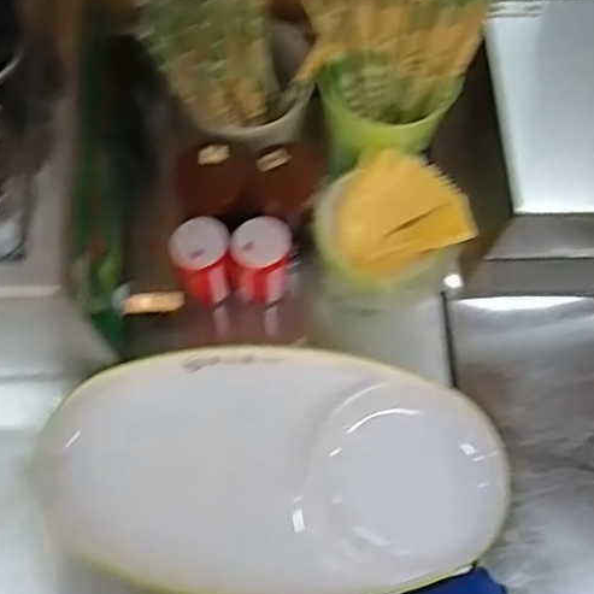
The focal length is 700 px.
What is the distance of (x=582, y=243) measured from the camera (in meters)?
0.711

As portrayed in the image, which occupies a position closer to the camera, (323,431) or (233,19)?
(233,19)

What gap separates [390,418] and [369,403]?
0.022m

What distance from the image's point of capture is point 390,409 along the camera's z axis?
0.589m

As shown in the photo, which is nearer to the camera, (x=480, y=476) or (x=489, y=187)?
(x=480, y=476)

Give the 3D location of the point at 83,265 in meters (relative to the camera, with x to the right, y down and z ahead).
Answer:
(-0.147, -0.022, 0.473)

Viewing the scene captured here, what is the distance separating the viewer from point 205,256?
0.566 metres

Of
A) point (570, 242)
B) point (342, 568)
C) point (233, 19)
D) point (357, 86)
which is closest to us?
point (233, 19)

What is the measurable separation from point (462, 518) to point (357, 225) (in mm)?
253

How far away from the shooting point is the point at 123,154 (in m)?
0.664

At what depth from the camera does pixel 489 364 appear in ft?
2.149

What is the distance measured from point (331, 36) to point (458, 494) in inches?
15.34

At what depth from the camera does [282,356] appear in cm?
60.5

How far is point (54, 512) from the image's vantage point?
0.573 m

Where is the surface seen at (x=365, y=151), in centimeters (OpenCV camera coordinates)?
(5.9, -12.6, 60.3)

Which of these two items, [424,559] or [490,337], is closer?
[424,559]

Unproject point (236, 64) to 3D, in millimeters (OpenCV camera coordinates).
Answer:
(-47, -181, 534)

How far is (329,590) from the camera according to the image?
0.549 meters

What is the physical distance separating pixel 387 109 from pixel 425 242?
13.0cm

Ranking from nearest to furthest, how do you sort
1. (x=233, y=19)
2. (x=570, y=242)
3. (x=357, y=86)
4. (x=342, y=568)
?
(x=233, y=19) → (x=342, y=568) → (x=357, y=86) → (x=570, y=242)

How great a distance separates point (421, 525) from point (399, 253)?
0.729 feet

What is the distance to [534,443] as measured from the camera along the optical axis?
624 millimetres

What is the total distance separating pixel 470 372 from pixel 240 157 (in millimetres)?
285
